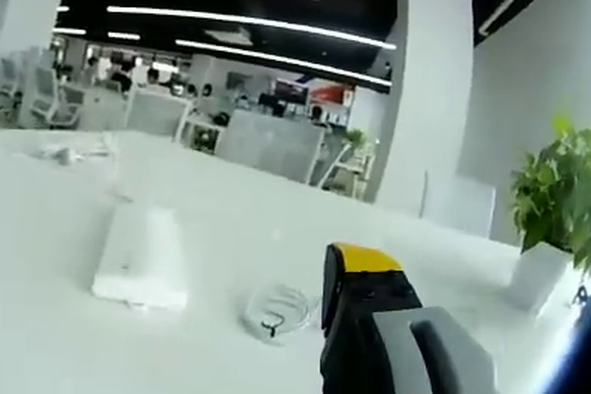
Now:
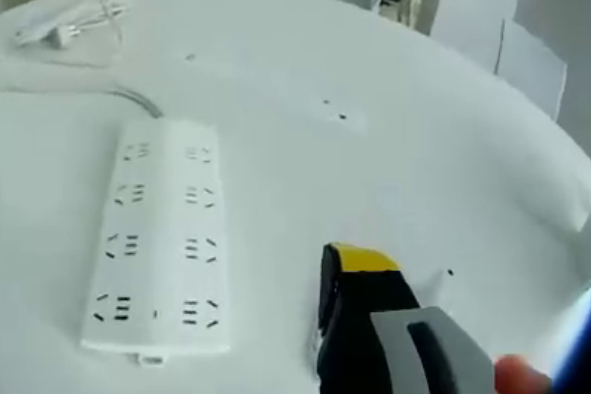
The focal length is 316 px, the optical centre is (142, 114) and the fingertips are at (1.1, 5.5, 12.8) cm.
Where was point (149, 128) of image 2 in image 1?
[137, 211]
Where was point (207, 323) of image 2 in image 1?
[176, 290]
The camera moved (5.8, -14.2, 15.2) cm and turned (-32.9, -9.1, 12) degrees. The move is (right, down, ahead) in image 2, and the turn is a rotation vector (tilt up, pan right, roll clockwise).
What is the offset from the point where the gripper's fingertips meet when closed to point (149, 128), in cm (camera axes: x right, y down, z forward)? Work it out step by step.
In image 1: (137, 211)
Lens distortion: small
With the camera's turn undone = (137, 211) rotated by (32.9, 9.1, -12) degrees = (189, 19)
Disparity in y = 19 - 128 = -109 px
Pixels from centre = 19 - 114 = -95 px
Depth = (focal length * move down - pixels from centre * move ahead) / disparity = (316 * (-14.2) - (-95) * 15.2) / (-109) = (-4487.2 - (-1444)) / (-109) = -3043.2 / (-109) = 27.9 cm
Right of the camera = (x - centre x) * depth / focal length = (149 - 142) * 27.9 / 316 = 0.6 cm
Down from the camera = (y - centre y) * depth / focal length = (128 - 114) * 27.9 / 316 = 1.2 cm
From the fingertips = (right, down, depth) - fingertips = (0.6, 1.2, 27.9) - (1.1, 5.5, 12.8) = (-0.5, -4.3, 15.1) cm
Is that point where the fingertips would close? no
